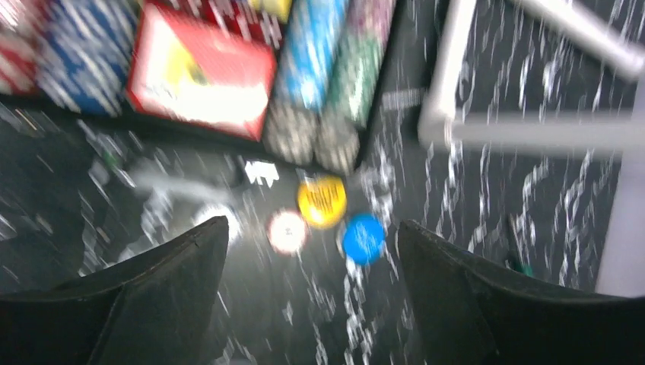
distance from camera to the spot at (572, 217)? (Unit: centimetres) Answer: 52.4 centimetres
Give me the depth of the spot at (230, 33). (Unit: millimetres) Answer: 239 millimetres
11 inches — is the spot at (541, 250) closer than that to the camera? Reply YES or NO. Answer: NO
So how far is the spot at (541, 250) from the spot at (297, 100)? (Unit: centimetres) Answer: 46.7 centimetres
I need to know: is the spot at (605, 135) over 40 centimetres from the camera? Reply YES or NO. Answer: NO
